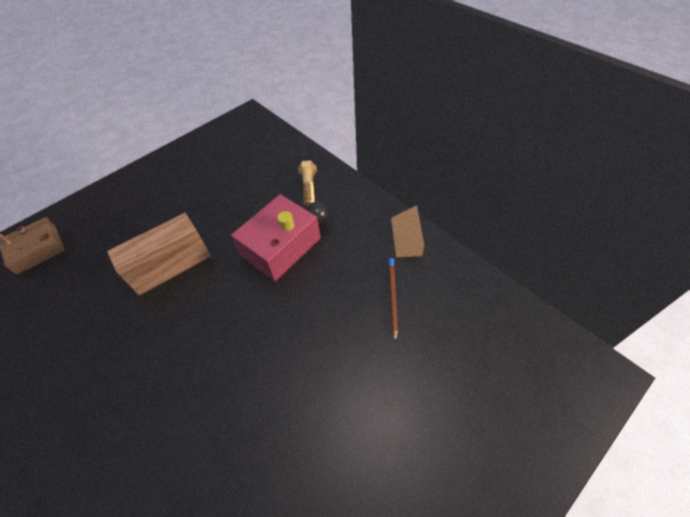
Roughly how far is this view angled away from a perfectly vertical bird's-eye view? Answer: 35 deg
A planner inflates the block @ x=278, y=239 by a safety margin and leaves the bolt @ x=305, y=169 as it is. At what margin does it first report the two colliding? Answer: 3 centimetres
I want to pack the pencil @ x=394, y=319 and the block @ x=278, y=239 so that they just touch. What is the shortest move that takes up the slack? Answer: 13 centimetres
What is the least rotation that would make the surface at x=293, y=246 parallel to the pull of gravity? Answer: 0 deg
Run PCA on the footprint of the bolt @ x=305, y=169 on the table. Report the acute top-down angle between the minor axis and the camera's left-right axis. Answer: 1 deg
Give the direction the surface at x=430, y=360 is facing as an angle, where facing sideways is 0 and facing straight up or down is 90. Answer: 90 deg
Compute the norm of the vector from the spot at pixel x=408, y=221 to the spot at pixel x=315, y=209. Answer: 16 centimetres
